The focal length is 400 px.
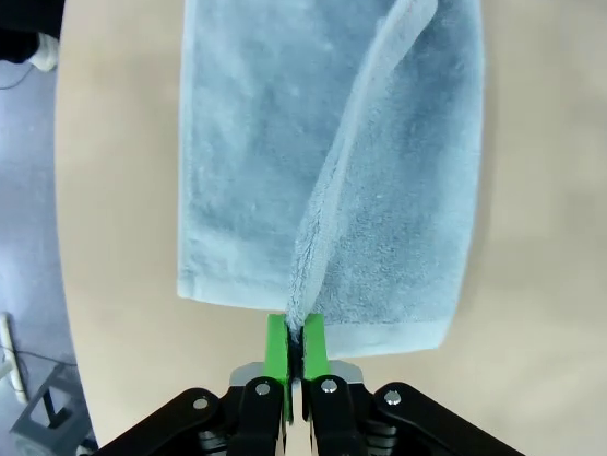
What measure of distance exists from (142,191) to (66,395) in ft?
5.625

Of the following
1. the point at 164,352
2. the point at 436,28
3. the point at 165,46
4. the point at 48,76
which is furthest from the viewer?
the point at 48,76

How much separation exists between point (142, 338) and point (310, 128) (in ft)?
0.661

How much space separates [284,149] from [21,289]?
5.389 ft

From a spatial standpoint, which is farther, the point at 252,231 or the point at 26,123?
the point at 26,123

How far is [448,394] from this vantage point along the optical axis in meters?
0.269

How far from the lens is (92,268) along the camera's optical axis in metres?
0.274

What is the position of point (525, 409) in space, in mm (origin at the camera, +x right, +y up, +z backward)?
(184, -148, -267)

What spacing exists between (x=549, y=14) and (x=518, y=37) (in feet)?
0.112

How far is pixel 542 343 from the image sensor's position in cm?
25.3

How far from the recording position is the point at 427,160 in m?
0.227

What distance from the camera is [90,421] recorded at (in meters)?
1.223

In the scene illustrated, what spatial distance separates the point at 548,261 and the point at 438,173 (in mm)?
106

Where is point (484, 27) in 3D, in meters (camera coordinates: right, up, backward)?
(0.114, 0.125, -0.209)

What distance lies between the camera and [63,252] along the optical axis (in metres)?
0.274

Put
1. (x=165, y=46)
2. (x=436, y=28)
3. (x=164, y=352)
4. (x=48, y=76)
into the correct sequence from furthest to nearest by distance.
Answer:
(x=48, y=76) > (x=164, y=352) > (x=165, y=46) > (x=436, y=28)

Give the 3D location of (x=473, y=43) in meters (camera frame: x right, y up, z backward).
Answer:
(0.104, 0.113, -0.209)

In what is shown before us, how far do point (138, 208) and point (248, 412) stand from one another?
203 millimetres

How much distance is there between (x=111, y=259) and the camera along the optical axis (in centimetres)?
27.1

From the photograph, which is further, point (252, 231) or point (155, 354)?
point (155, 354)

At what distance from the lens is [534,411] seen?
26.8 centimetres

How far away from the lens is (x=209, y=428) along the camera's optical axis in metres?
0.091

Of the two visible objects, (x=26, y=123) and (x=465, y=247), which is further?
(x=26, y=123)
